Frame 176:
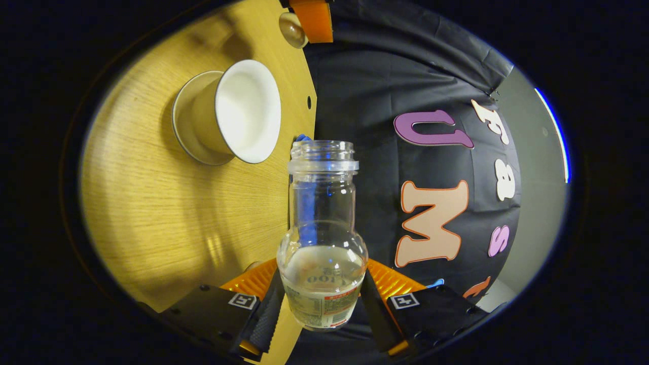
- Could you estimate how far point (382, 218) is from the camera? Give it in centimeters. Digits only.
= 55
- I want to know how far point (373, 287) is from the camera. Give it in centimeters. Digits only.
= 9
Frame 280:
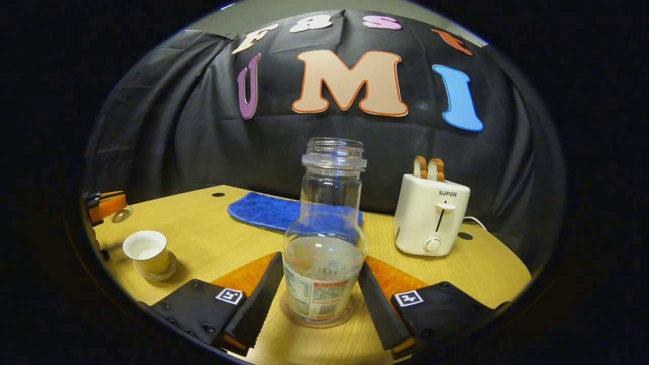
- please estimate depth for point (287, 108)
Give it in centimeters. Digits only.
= 52
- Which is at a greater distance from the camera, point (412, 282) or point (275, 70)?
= point (275, 70)
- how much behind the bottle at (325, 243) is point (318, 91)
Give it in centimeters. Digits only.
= 37
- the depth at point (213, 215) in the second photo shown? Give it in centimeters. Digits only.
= 37
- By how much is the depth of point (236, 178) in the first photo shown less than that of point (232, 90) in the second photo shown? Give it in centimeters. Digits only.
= 37
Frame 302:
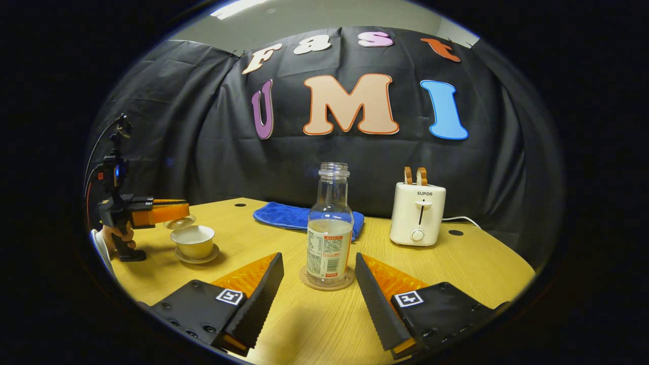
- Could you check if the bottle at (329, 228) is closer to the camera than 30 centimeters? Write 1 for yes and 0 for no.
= 1
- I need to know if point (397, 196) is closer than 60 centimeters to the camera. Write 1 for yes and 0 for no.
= 1
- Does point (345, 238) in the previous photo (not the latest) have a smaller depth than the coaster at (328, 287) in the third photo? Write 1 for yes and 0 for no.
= 1
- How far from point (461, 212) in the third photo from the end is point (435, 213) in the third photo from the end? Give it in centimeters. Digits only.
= 14
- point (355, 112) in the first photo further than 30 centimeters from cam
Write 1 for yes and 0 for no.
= 1
